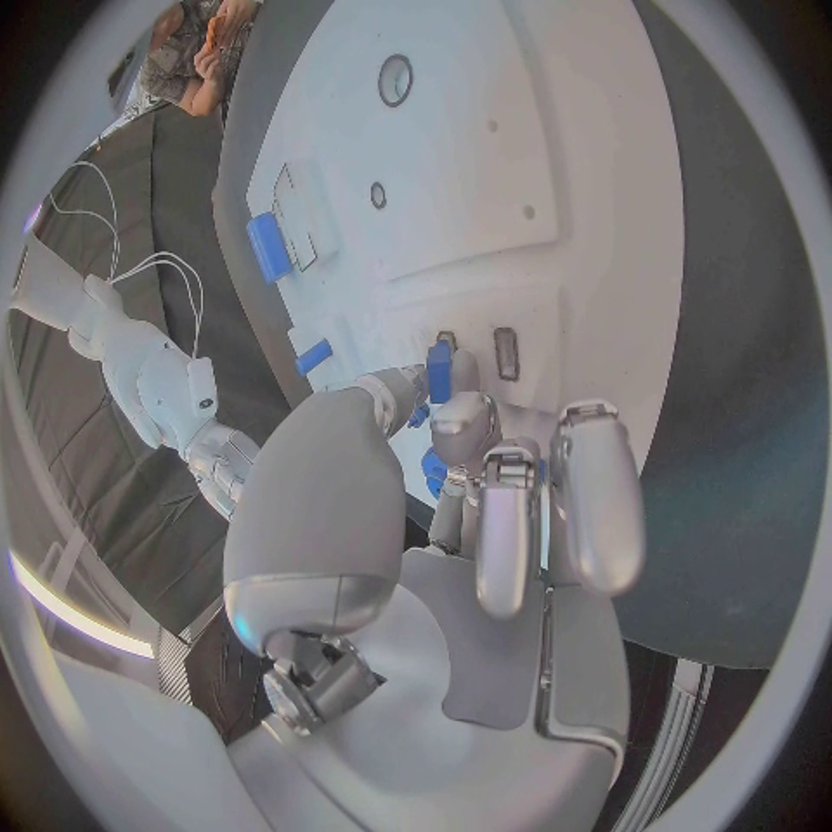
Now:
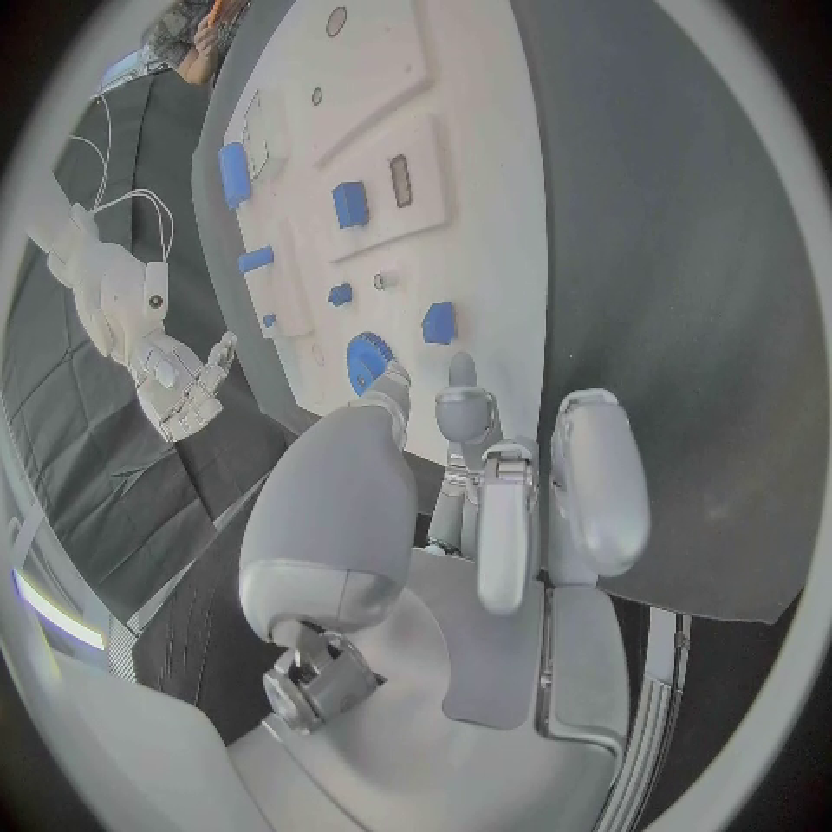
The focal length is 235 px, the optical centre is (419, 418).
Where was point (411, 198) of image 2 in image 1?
[517, 373]
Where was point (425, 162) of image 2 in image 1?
[539, 343]
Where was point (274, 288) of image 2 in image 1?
[333, 376]
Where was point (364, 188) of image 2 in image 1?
[455, 337]
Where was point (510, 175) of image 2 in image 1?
[629, 381]
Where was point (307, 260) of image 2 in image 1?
[373, 364]
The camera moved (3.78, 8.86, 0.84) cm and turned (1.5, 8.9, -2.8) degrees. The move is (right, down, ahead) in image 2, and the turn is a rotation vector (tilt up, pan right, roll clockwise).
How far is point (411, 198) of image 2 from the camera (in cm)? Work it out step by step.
Match in image 1: (517, 373)
Lens distortion: too large to triangulate
Depth by eye ≈ 11.4 cm
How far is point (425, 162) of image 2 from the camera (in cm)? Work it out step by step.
Match in image 1: (539, 343)
Lens distortion: too large to triangulate
Depth by eye ≈ 9.9 cm
